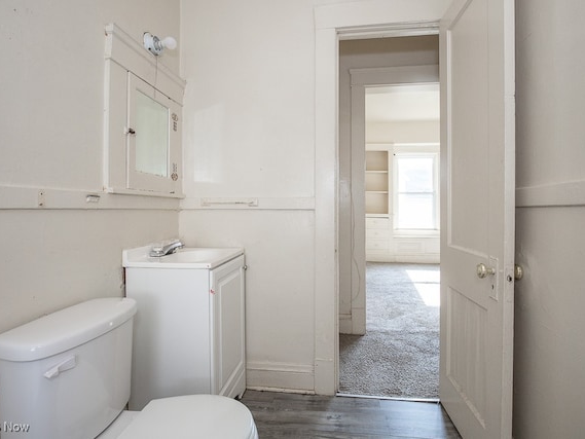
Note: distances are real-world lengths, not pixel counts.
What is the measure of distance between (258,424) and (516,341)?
1.27m

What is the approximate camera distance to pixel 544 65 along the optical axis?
1024 millimetres

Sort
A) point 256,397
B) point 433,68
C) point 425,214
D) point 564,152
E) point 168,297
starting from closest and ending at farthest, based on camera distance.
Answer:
1. point 564,152
2. point 168,297
3. point 256,397
4. point 433,68
5. point 425,214

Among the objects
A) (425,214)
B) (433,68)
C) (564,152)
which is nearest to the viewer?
(564,152)

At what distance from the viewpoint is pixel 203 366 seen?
1380 millimetres

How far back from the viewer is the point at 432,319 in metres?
3.01

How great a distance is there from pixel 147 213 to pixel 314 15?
1.53 meters

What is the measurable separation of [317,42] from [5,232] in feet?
5.74

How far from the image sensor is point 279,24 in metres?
1.89

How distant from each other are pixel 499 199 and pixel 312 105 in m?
1.17

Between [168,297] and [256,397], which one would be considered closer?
[168,297]

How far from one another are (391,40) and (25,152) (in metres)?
2.73

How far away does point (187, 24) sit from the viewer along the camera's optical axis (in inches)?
78.6

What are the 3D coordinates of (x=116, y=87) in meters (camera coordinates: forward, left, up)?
(1.40, 0.80, 0.60)

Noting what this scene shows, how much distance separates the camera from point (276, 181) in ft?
6.22

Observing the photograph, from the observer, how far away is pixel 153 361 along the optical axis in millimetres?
1409

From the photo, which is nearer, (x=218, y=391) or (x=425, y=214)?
(x=218, y=391)

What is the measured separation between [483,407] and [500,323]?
42cm

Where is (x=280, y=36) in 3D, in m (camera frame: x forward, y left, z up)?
(1.89, 0.08, 1.15)

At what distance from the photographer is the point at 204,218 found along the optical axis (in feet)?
6.53

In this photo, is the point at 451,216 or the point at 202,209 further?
the point at 202,209

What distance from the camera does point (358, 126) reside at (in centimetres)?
274

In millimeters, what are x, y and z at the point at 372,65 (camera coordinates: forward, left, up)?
(2673, -722, 1382)
